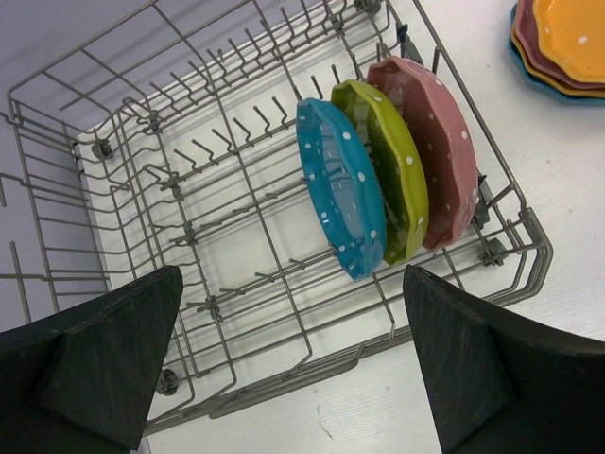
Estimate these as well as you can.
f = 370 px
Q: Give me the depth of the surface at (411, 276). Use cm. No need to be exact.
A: 14 centimetres
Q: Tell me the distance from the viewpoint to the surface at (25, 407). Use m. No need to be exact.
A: 0.07 metres
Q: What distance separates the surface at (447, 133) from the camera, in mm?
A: 273 millimetres
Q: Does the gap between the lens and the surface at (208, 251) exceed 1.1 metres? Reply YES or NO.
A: NO
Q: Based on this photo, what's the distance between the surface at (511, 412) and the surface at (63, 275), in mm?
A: 493 millimetres
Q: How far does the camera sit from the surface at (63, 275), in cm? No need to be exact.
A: 44 centimetres
